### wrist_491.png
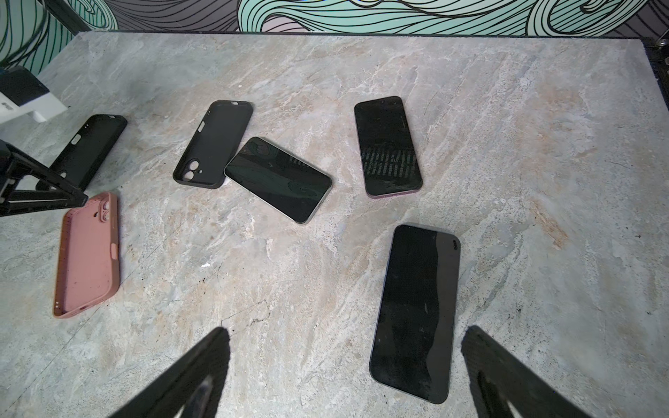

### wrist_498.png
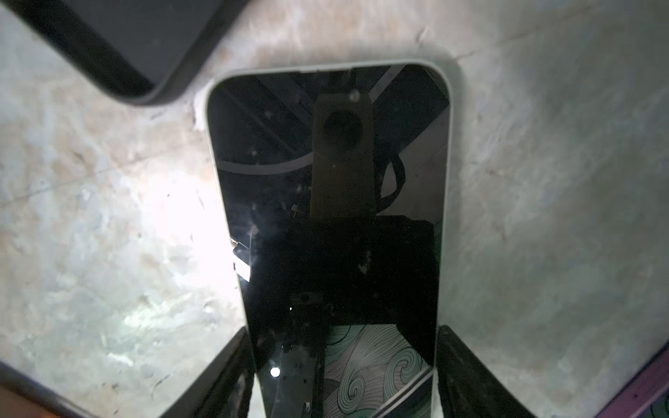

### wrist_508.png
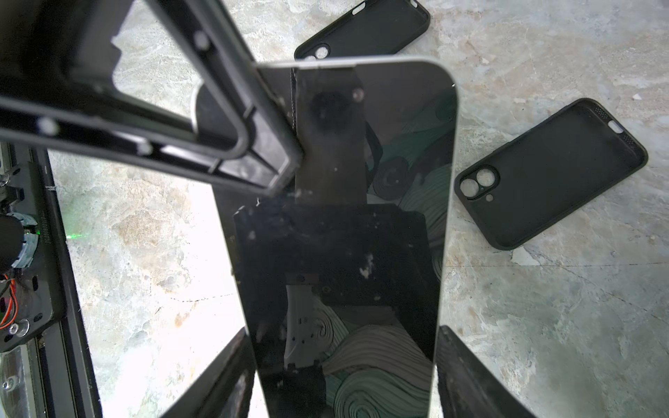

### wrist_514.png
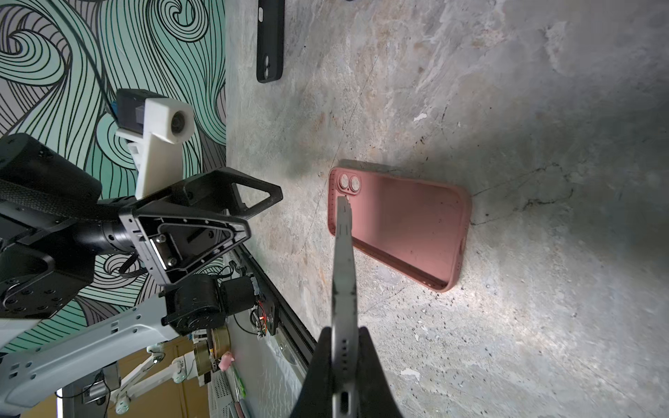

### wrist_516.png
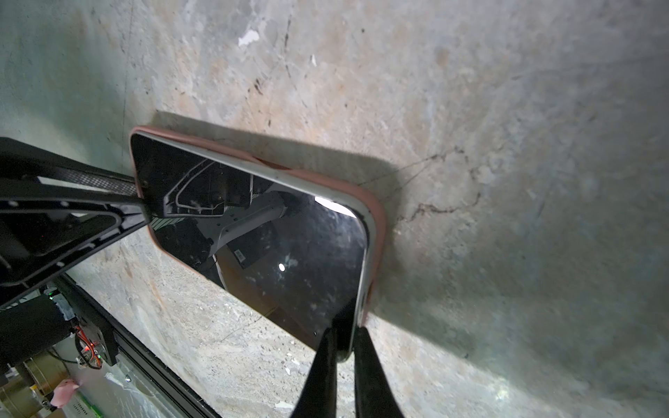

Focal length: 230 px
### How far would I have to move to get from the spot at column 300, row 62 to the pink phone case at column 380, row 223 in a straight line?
approximately 6.4 cm

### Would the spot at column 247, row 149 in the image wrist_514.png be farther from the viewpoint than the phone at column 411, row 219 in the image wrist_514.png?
yep

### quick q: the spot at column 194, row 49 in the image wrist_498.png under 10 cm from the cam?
yep

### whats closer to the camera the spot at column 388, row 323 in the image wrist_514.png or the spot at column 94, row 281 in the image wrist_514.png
the spot at column 388, row 323 in the image wrist_514.png

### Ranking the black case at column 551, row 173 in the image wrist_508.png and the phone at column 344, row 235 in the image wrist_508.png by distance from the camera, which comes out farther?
the black case

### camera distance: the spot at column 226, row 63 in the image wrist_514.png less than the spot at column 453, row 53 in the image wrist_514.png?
nope

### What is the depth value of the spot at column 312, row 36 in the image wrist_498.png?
approximately 7.2 cm

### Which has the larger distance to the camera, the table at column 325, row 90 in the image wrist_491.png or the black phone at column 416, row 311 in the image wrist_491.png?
the table

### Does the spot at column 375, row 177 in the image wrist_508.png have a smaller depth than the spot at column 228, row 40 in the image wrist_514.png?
yep

